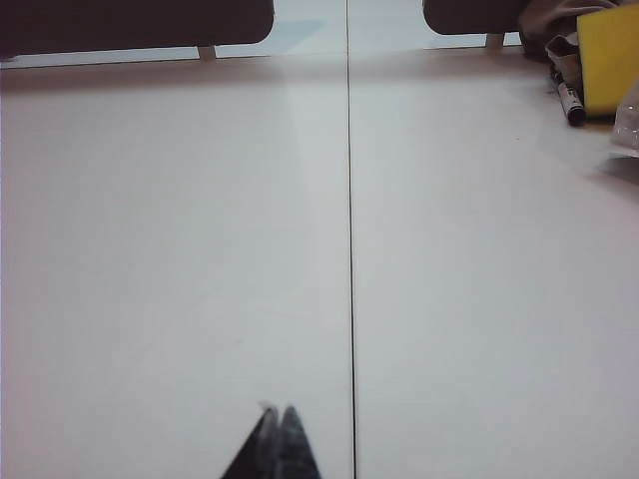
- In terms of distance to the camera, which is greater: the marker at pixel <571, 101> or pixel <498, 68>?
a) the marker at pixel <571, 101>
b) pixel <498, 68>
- b
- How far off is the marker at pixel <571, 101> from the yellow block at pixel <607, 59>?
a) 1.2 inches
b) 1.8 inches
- b
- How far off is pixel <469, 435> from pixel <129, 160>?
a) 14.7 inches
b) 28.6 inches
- a
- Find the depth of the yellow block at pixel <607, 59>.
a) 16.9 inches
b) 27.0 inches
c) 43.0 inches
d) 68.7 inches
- a
